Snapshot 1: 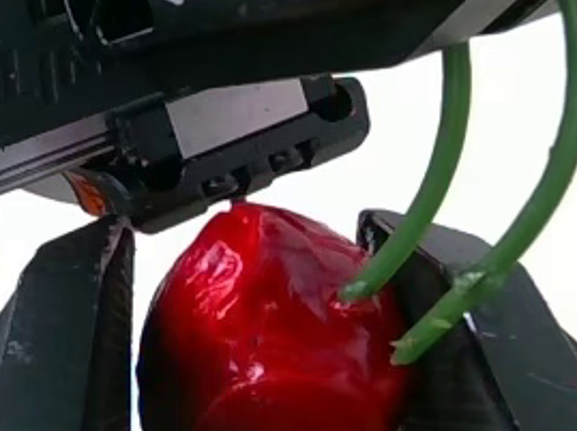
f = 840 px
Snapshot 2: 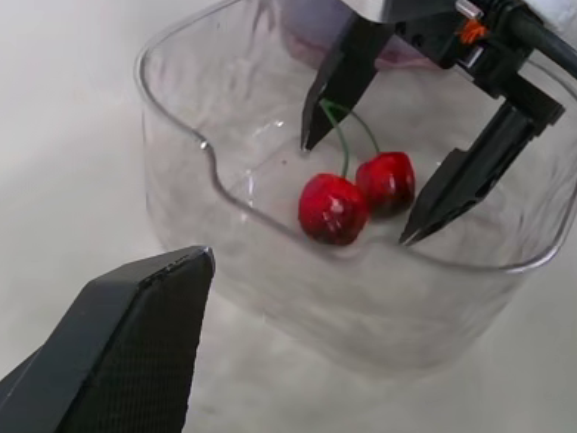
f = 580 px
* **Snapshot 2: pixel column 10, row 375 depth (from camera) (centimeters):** 6.7
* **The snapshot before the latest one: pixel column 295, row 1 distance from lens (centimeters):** 6.4
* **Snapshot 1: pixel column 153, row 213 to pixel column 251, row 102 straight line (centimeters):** 1.9
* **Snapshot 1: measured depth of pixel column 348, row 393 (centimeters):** 7.3
